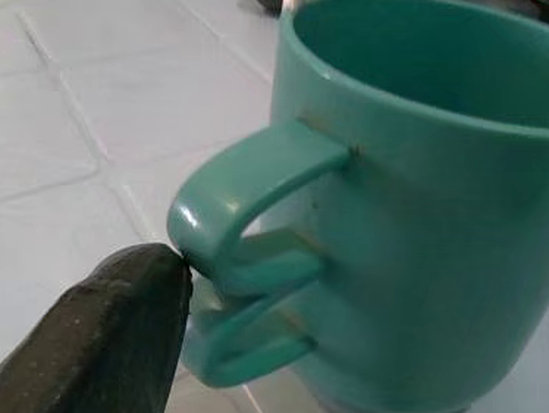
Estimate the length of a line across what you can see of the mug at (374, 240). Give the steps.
Real size: about 11.0 cm
Opposite edges: (304, 380), (492, 9)
Apparent size = sqrt((492 - 304)^2 + (380 - 9)^2) = 416 px
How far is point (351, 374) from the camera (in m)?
0.139
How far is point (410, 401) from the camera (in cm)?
14.4
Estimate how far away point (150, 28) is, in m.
0.378
